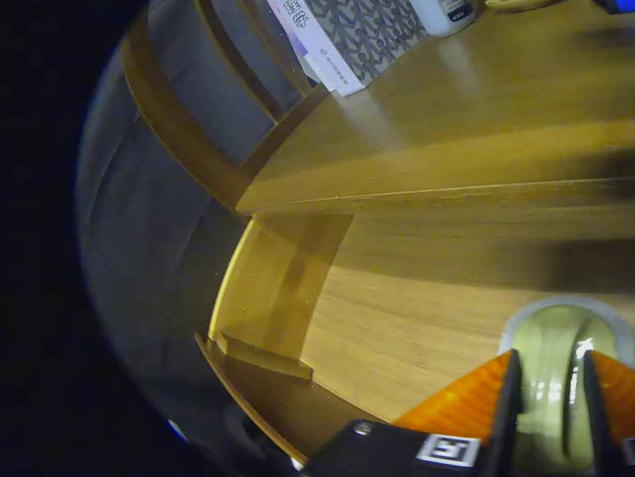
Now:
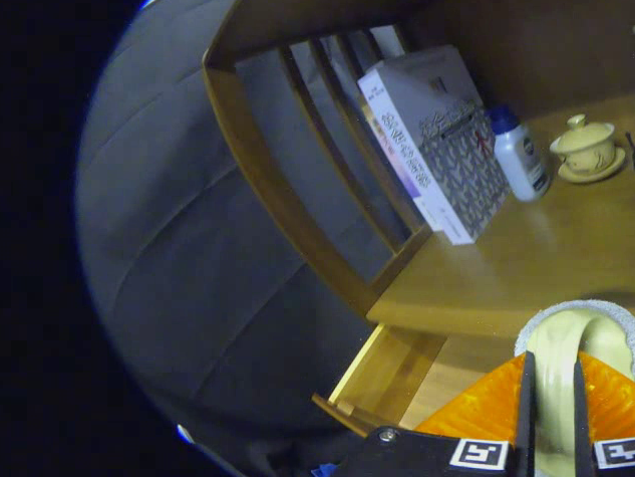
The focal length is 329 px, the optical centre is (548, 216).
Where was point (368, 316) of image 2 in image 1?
[238, 207]
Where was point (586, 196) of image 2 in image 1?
[520, 26]
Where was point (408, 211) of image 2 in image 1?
[296, 70]
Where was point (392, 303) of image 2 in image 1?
[269, 185]
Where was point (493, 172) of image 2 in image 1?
[402, 12]
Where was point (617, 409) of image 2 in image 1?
on the gripper
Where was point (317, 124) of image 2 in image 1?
[212, 3]
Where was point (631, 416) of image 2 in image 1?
on the gripper
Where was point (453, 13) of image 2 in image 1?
out of view
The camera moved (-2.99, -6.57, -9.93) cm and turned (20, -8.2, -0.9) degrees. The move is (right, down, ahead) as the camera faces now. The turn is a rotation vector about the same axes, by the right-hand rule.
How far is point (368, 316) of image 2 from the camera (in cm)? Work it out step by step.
In image 1: (238, 207)
Lens distortion: too large to triangulate
Depth by eye ≈ 30.0 cm
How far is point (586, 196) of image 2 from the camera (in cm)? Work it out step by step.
In image 1: (520, 26)
Lens distortion: too large to triangulate
Depth by eye ≈ 37.2 cm
